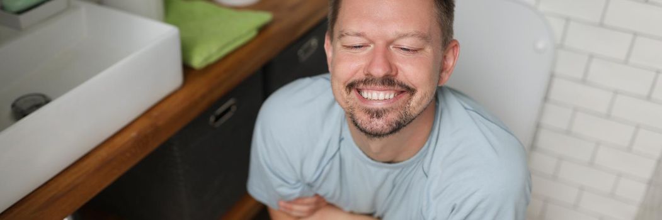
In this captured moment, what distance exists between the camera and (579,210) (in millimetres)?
1985

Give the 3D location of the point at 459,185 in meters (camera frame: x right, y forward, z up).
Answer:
(0.25, 1.34, -0.15)

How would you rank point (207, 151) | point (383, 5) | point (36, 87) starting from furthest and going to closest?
point (207, 151), point (36, 87), point (383, 5)

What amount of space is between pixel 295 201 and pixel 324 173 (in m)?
0.12

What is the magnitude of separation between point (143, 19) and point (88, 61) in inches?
6.4

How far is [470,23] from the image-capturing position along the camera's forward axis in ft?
5.13

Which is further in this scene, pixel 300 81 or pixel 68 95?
pixel 300 81

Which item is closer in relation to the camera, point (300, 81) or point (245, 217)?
point (300, 81)

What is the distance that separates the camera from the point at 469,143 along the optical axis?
1354mm

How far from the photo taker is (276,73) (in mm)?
1920

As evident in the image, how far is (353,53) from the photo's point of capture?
4.21 feet

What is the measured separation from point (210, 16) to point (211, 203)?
51 cm

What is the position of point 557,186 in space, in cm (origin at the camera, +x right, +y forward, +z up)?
(65, 195, -22)

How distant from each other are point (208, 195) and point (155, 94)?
44cm

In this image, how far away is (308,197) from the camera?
1.55 m

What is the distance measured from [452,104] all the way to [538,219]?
0.85 metres

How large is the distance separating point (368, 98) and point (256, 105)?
66cm

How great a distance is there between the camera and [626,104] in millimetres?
1666

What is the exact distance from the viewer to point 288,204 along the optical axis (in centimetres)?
157

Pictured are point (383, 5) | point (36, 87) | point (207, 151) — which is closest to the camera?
point (383, 5)

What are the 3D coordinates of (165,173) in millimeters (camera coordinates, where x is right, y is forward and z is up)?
(-415, 1718, -159)

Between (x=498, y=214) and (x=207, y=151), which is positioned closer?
(x=498, y=214)

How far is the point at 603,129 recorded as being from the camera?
175cm
